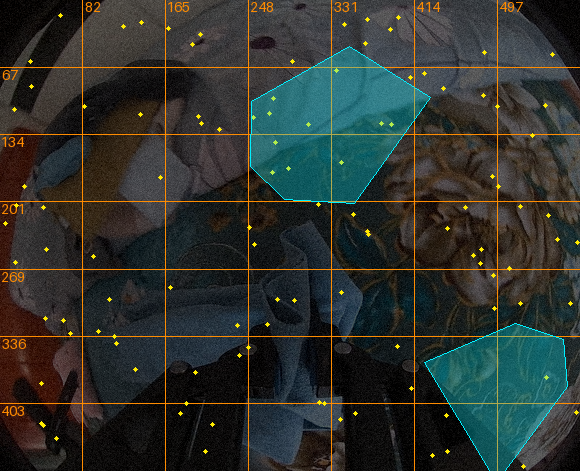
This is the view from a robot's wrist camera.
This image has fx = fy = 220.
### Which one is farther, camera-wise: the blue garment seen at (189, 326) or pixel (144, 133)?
pixel (144, 133)

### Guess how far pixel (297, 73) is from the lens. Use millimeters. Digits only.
172

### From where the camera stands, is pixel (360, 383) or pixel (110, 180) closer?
pixel (360, 383)

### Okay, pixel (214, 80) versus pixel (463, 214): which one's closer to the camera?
pixel (463, 214)

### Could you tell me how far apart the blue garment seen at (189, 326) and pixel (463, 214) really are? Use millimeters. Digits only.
252

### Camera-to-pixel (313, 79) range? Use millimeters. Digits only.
168

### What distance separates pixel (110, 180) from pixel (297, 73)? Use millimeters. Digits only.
237

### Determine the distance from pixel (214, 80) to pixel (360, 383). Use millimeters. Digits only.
312

